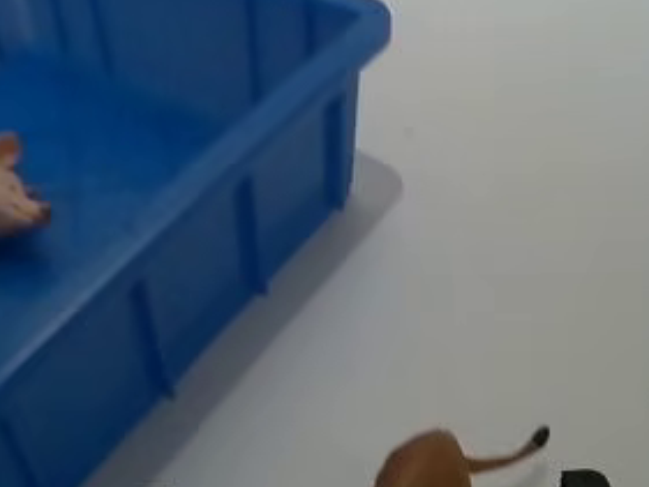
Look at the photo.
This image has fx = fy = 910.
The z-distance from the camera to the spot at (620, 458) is 0.256 meters.
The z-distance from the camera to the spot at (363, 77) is 0.378 meters.
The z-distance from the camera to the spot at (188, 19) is 0.328 meters.
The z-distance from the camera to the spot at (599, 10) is 0.413 meters.
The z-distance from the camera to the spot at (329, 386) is 0.272 meters.
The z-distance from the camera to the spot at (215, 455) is 0.255 meters.
